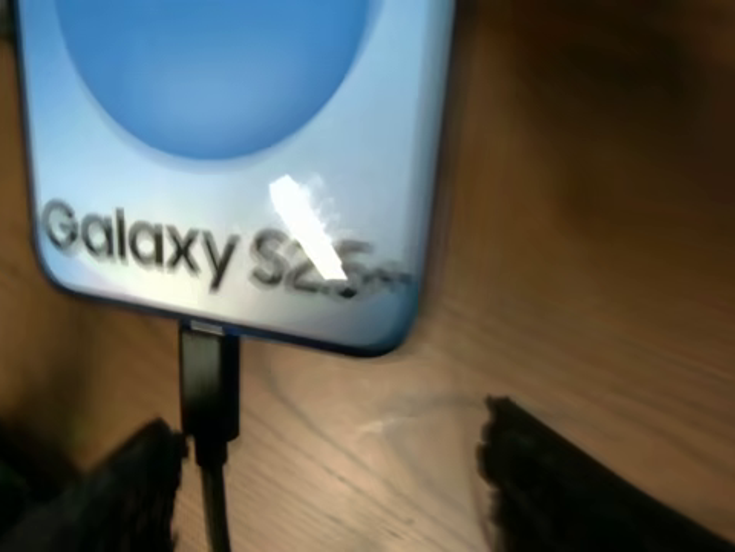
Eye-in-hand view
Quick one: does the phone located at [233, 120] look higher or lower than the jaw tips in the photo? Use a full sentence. The phone located at [233, 120] is higher in the photo.
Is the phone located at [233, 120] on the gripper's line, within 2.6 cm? No.
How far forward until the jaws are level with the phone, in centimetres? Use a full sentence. The axial distance from the jaws to the phone is 1.0 cm.
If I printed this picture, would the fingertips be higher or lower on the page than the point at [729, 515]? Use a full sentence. In the picture, the fingertips appear higher than the point at [729, 515].
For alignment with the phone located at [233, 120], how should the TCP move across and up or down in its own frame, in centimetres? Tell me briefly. It's 1.3 cm left and 6.0 cm up.
